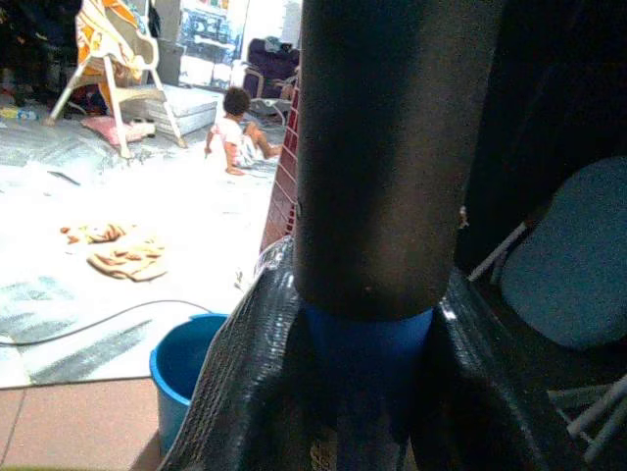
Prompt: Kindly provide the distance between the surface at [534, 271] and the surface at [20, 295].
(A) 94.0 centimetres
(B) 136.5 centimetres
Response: B

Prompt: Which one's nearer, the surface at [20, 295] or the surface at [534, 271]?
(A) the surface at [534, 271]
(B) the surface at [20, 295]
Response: A

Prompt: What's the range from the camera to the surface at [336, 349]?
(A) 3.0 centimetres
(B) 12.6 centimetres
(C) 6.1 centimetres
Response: C

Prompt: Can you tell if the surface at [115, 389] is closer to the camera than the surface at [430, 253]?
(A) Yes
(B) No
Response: B

